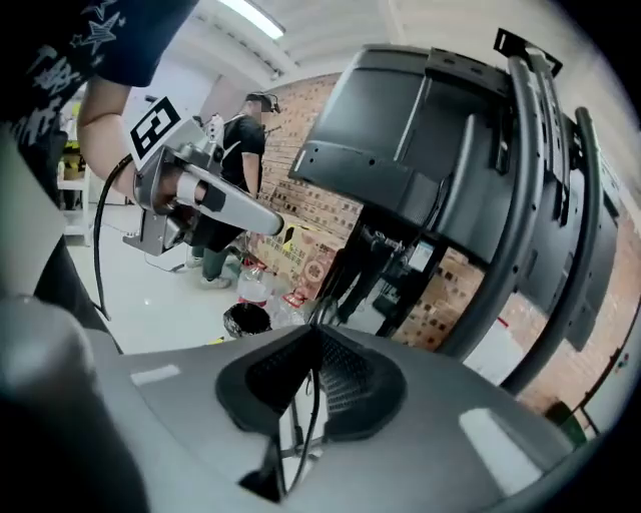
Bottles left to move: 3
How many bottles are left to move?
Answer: 3 bottles
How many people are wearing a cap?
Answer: Just one
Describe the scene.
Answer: A wide-angle view shows a bright indoor room with a pale floor and a brick-patterned wall. Someone at the left has a metal device with a black-and-white marker by their hand, and another person in a cap stands further back. Large dark equipment with curved bars fills the right side, and a gripper's black fingertips are at the bottom.
What is the distance between the camera and pixel (x=188, y=249) (millimetres)? Roughly is fine. Tell me briefly.
Answer: It's about 1217 mm away.
Depth comparison between pixel (x=367, y=153) and pixel (x=452, y=179): which is farther? Tell me briefly.
Answer: Pixel (x=367, y=153), I'd say.
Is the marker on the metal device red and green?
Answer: No, the marker is black and white.
